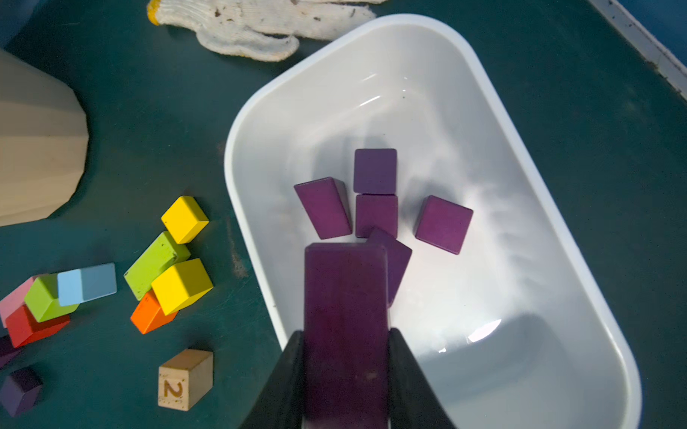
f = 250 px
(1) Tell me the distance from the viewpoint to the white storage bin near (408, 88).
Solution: 19.6 cm.
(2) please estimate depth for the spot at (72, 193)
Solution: 27.2 cm.
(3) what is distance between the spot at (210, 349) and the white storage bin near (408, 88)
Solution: 27.6 cm.
